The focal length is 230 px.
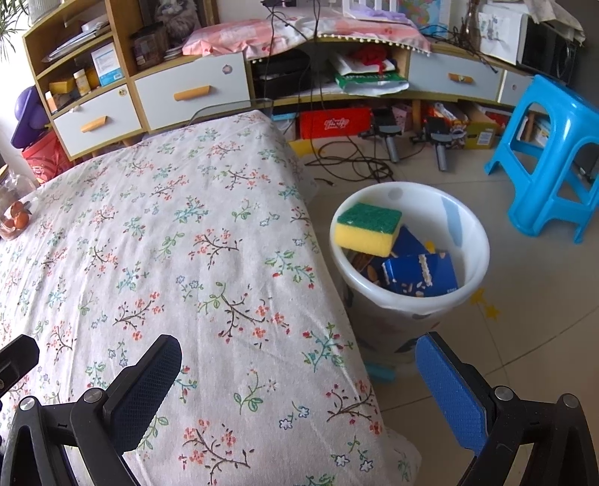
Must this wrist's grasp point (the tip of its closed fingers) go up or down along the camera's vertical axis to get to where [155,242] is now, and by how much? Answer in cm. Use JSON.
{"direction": "up", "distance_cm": 4.8}

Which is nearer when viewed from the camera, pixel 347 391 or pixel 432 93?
pixel 347 391

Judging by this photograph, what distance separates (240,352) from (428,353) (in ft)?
0.550

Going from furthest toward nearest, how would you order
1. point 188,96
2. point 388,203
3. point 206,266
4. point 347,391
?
point 188,96, point 388,203, point 206,266, point 347,391

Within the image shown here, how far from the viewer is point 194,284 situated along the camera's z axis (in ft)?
0.803

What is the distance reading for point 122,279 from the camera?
24.7cm

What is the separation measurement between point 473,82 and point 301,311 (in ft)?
4.220

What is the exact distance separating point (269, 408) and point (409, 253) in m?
0.269

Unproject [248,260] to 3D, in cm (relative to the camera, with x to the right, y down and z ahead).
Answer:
(-5.0, 0.8, 25.9)

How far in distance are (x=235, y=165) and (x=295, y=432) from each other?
1.136ft

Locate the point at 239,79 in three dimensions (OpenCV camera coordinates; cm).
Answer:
(-19.9, -60.4, 71.3)

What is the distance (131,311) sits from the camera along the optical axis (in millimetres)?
228

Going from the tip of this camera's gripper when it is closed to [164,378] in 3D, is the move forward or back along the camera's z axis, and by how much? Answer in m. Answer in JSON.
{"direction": "back", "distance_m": 0.047}

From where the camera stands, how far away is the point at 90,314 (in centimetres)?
22.1

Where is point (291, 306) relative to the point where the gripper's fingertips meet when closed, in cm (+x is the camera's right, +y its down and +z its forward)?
(-0.6, 1.5, 10.5)

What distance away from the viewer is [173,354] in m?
0.093

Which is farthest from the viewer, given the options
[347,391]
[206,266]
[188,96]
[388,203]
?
[188,96]

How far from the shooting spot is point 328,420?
16.7 centimetres

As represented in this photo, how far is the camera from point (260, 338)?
8.57 inches

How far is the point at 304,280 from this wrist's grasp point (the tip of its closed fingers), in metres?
0.116

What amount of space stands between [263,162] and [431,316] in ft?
1.009

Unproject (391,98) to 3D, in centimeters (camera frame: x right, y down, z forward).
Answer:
(39.6, -63.8, 85.5)

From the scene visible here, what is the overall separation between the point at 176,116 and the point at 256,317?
89.1 cm

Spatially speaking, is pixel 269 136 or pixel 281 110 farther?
pixel 281 110

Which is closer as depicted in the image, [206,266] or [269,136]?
[206,266]

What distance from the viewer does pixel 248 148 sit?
378mm

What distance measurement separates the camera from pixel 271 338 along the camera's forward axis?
21.8cm
